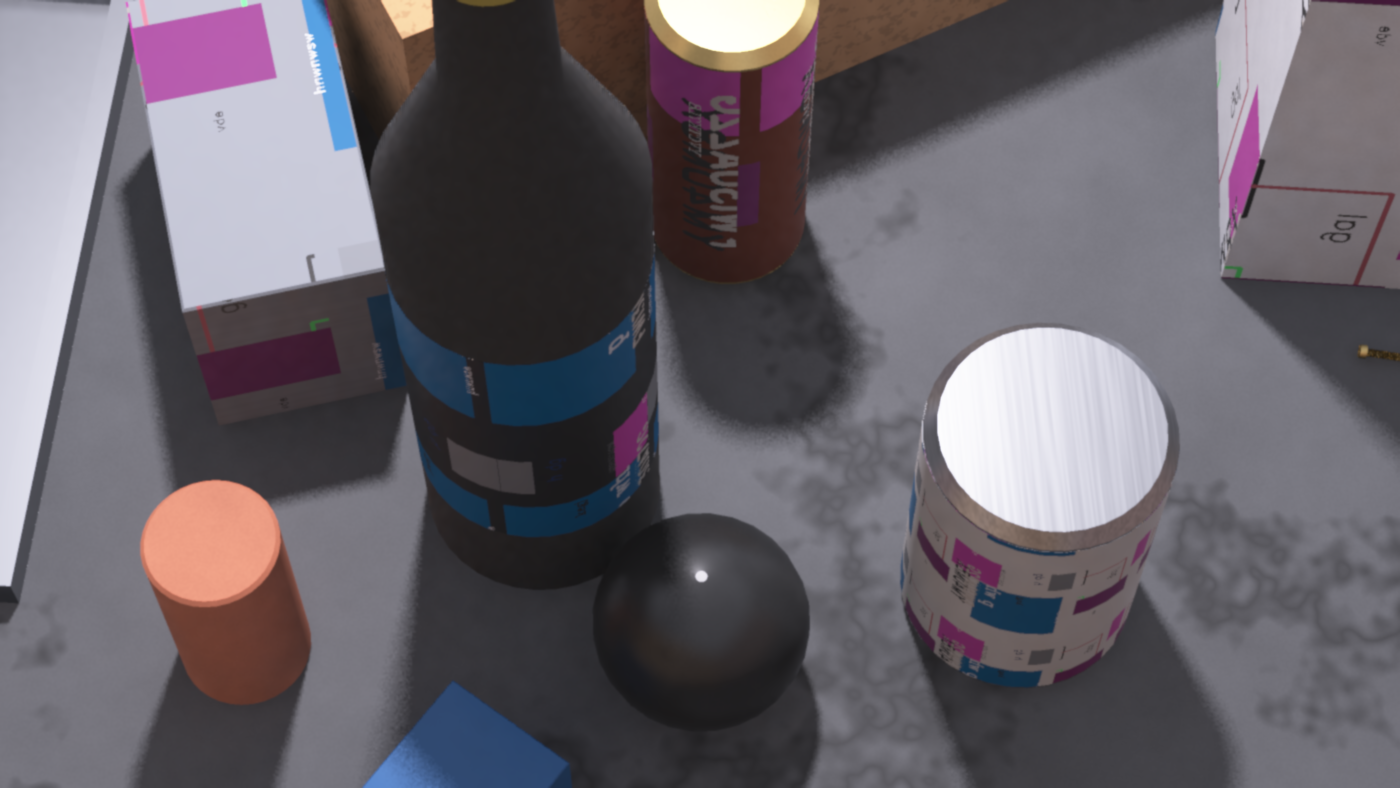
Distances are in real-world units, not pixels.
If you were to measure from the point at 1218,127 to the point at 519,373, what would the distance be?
0.32 m

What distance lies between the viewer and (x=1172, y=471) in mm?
804

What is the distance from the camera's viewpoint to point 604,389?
2.627ft

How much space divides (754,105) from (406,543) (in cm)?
18.4

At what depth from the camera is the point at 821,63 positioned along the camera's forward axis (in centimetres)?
98.8

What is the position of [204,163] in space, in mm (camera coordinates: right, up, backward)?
(-156, 73, -889)

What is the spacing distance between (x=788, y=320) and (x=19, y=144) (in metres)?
0.28

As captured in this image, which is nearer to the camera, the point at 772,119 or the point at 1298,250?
the point at 772,119

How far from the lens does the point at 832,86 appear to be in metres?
0.99

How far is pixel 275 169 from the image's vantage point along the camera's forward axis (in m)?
0.89

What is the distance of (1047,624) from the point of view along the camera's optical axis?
83.9 centimetres

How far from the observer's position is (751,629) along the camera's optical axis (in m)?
0.83

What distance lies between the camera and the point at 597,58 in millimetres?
918

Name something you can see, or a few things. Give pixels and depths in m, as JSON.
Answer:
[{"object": "cylinder", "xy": [227, 591], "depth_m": 0.818}, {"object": "can", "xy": [1035, 502], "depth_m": 0.796}]

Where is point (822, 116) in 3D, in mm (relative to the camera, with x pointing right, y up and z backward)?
(43, 97, -989)

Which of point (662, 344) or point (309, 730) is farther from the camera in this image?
point (662, 344)

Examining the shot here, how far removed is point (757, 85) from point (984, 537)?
0.513 ft

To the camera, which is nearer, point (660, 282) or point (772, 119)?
point (772, 119)
